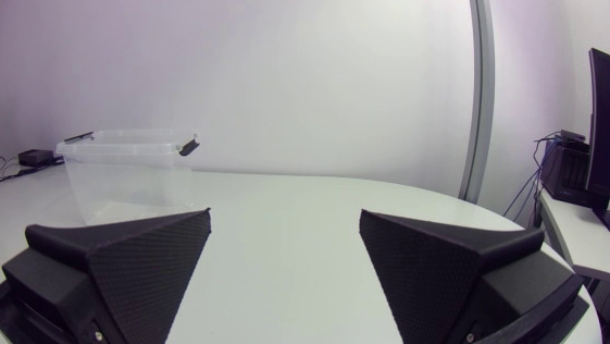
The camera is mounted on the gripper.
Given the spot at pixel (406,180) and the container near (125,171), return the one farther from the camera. spot at pixel (406,180)
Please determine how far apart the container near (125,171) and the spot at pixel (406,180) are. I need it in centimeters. 85.3
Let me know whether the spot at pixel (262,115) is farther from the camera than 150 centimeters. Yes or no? No
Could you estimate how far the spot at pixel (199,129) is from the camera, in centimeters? 75.5
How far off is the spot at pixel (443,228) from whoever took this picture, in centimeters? 6.5
